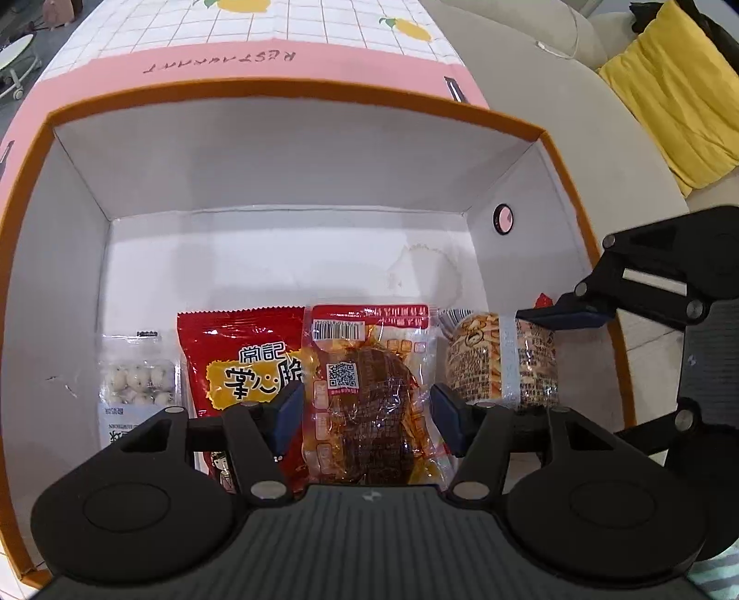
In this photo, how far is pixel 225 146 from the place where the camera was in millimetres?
163

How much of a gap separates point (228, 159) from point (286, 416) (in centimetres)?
14.9

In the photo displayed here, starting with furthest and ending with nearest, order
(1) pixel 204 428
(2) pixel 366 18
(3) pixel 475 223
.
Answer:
(2) pixel 366 18, (3) pixel 475 223, (1) pixel 204 428

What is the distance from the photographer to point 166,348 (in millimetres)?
179

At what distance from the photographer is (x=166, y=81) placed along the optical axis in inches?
9.55

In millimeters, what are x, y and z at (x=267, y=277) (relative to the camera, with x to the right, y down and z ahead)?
(-68, -21, 220)

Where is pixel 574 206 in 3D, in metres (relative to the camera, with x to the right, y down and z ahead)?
(0.120, -0.060, 0.171)

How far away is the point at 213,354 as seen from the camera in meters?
0.173

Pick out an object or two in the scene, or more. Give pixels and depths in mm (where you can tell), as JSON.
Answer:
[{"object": "red bag", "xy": [240, 355], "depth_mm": 176}, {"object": "box floor", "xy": [276, 258], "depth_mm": 225}, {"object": "yellow cushion", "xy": [674, 93]}, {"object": "noodle-print pack", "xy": [500, 364], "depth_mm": 155}]

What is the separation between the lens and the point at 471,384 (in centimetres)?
15.6

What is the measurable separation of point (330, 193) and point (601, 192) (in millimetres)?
393

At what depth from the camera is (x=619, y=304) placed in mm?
118

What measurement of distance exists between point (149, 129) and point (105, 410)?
15.8 centimetres

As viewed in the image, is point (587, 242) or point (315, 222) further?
point (315, 222)

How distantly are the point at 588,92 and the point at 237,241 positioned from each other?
0.727 meters

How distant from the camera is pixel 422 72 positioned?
0.341 m

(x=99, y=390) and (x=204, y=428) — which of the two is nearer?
(x=204, y=428)

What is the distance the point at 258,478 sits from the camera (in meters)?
0.063
